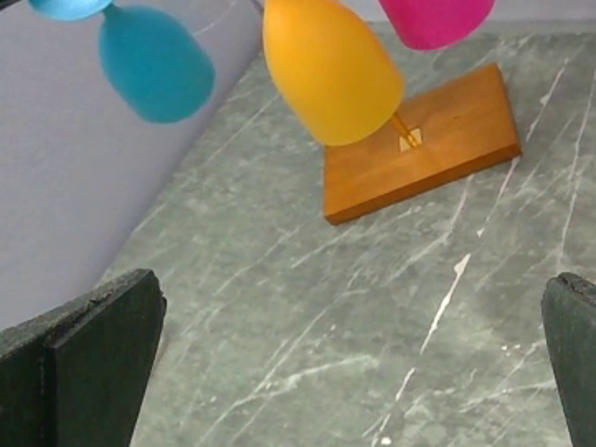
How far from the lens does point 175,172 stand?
0.938 metres

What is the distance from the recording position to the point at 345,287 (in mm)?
637

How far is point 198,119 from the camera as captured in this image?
966 mm

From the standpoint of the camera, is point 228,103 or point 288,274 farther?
point 228,103

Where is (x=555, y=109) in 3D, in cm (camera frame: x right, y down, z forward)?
(24.9, -11.0, 60.2)

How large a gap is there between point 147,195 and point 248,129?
174 mm

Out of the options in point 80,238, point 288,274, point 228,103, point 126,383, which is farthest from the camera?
point 228,103

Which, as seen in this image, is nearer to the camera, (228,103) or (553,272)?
(553,272)

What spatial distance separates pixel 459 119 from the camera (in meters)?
0.643

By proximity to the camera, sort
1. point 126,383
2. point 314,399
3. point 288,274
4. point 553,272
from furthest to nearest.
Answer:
point 288,274 > point 314,399 > point 553,272 > point 126,383

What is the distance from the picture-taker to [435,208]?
624 millimetres

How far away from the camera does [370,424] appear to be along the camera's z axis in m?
0.540

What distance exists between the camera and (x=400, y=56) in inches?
31.03

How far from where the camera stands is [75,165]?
868 mm

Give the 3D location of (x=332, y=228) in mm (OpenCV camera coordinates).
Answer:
(38, 5, 693)

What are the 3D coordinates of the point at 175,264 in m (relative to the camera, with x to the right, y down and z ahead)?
(-0.147, 0.050, 0.820)

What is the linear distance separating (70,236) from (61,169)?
8.9cm

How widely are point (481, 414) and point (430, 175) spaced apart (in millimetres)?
239

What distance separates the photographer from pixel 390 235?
639 mm

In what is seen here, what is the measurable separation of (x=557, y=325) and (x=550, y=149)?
0.487 m

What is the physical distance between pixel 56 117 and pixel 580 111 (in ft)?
2.035

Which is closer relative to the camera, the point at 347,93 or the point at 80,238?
the point at 347,93

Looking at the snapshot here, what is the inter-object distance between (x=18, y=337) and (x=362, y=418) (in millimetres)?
477
